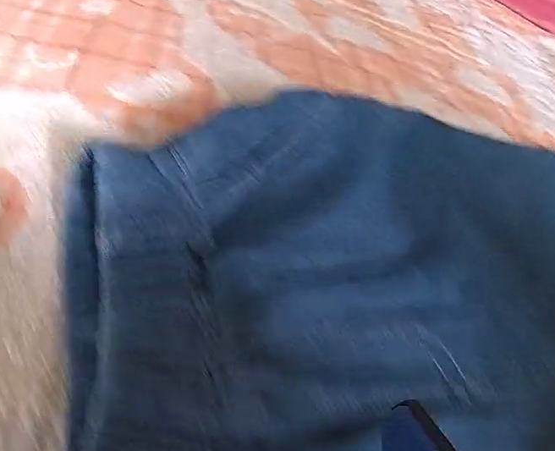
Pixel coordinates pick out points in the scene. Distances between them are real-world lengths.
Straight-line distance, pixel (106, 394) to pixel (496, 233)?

~208mm

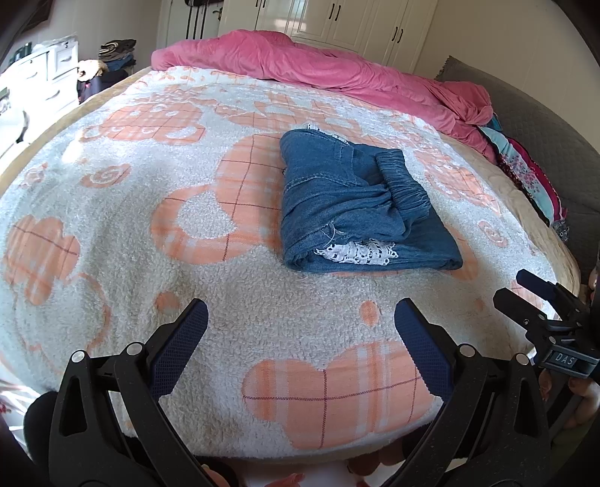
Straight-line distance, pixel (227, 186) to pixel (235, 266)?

~96mm

